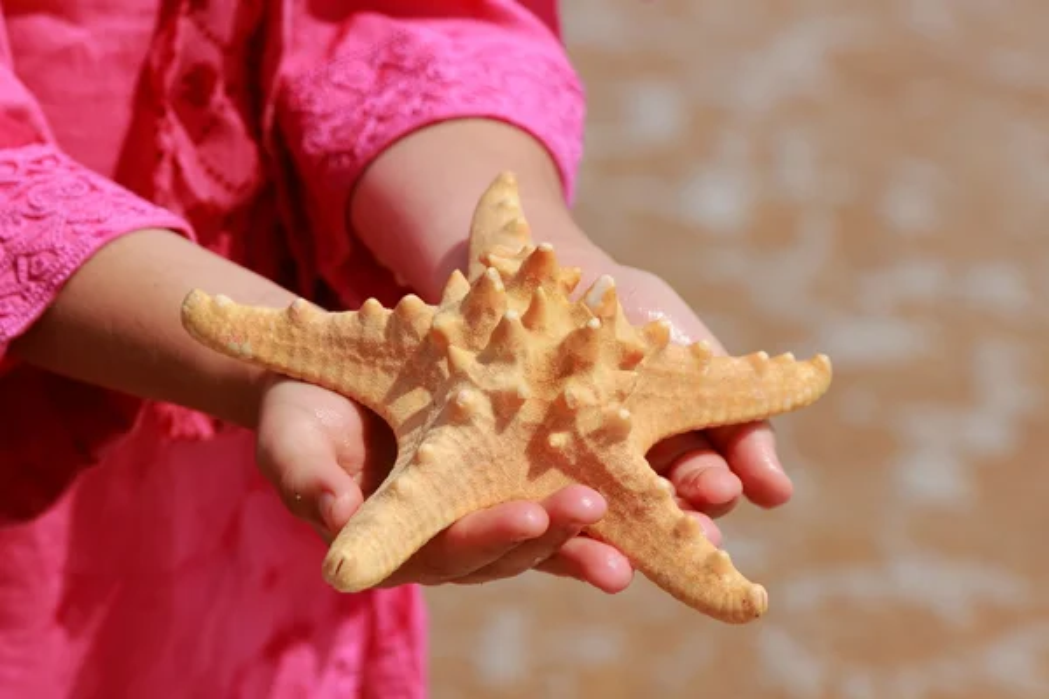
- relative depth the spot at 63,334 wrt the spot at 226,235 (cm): -9.2
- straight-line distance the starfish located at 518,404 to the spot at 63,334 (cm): 14.3
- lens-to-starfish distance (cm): 56.0
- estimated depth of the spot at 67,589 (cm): 70.2
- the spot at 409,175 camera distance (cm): 67.3
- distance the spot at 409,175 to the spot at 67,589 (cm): 19.0
